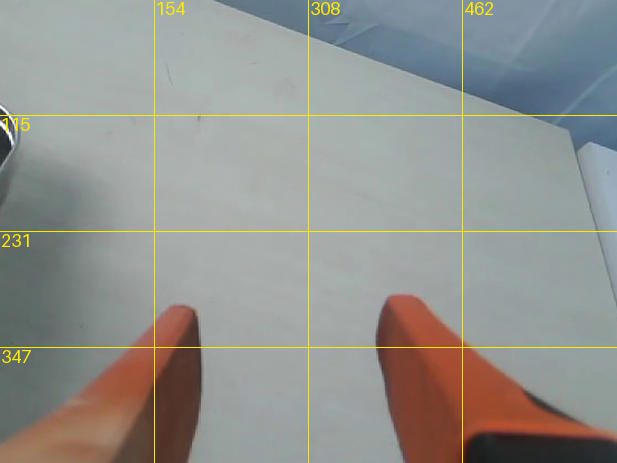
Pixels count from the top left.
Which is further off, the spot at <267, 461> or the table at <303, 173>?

The table at <303, 173>.

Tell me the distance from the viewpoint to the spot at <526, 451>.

2.6 inches.

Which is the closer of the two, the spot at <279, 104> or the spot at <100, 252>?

The spot at <100, 252>.

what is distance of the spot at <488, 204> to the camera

23.1 inches.

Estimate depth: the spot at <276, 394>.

16.0 inches.

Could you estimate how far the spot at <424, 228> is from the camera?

21.2 inches.

